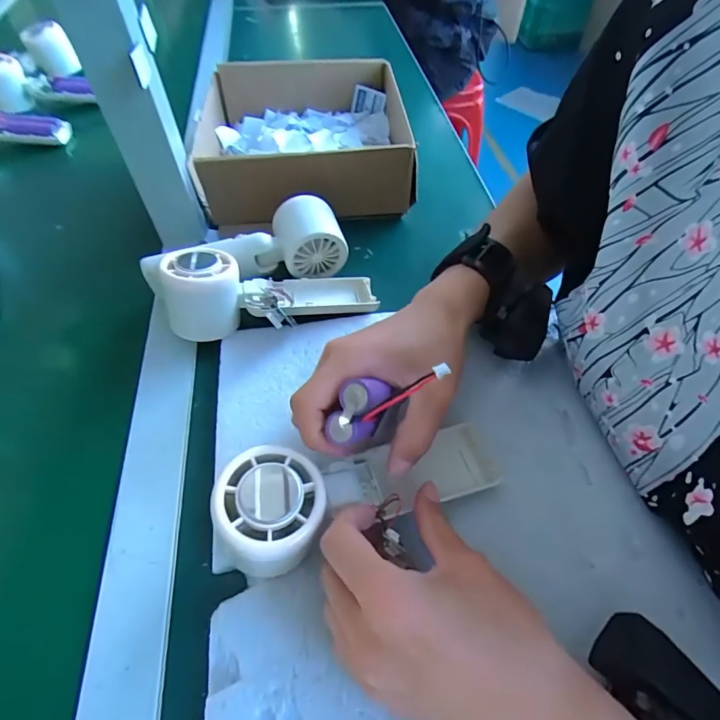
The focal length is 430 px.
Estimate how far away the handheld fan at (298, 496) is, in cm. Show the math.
Opposite edges: (213, 538), (473, 428)
True span ≈ 16.0 cm
Span in pixels = √((473 − 213)² + (538 − 428)²) = 282 px
Depth = focal length × true span / span in pixels = 430 × 16.0 / 282 = 24.4 cm
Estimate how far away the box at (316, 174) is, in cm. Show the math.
Opposite edges: (191, 150), (417, 150)
True span ≈ 24.7 cm
Span in pixels = 417 − 191 = 226 px
Depth = focal length × true span / span in pixels = 430 × 24.7 / 226 = 47.0 cm
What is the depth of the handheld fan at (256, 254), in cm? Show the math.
Opposite edges: (139, 263), (346, 241)
True span ≈ 17.7 cm
Span in pixels = √((346 − 139)² + (263 − 241)²) = 208 px
Depth = focal length × true span / span in pixels = 430 × 17.7 / 208 = 36.6 cm
